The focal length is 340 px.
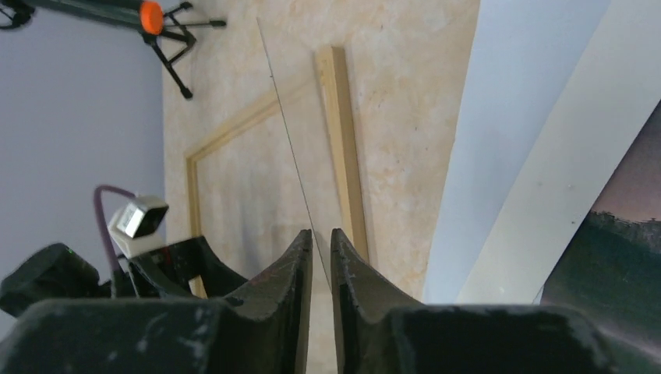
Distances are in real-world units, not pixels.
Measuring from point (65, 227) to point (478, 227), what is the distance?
0.79 m

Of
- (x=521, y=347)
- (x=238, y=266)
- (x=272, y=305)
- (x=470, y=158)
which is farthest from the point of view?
(x=238, y=266)

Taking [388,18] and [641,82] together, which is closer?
[641,82]

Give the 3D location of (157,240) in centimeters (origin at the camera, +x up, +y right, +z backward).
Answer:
(-5.8, -19.9, -38.4)

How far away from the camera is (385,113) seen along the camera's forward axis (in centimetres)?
26.8

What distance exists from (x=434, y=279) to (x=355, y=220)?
0.260 ft

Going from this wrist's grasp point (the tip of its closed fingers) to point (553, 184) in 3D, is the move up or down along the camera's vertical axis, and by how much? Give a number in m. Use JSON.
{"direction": "up", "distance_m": 0.023}

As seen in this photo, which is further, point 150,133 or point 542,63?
point 150,133

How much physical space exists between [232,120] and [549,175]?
0.40 meters

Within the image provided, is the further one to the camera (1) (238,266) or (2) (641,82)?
(1) (238,266)

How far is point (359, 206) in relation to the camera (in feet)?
0.94

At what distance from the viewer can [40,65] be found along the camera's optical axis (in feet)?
2.15

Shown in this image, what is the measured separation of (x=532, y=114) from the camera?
18.4 cm

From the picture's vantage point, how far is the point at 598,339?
0.03 m

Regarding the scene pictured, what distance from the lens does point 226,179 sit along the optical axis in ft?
1.63

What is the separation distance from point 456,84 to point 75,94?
0.78 metres

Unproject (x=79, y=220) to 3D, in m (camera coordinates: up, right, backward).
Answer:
(-0.065, -0.520, -0.691)

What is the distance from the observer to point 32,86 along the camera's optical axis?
64.7 cm

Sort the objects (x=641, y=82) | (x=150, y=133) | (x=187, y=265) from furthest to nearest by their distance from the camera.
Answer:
(x=150, y=133) > (x=187, y=265) > (x=641, y=82)

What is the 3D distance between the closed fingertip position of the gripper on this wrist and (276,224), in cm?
25.4

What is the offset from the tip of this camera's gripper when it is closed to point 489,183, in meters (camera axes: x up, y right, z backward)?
(0.024, 0.100, -0.054)

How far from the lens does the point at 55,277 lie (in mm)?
328

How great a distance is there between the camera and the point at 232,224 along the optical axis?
486 millimetres

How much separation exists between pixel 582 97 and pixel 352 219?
0.17 meters

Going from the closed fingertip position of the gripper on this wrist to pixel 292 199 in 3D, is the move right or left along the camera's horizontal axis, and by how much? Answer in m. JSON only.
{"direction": "left", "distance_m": 0.037}

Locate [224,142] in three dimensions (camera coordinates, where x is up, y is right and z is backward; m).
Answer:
(0.070, -0.156, -0.497)

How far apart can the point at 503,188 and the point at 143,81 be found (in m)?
0.83
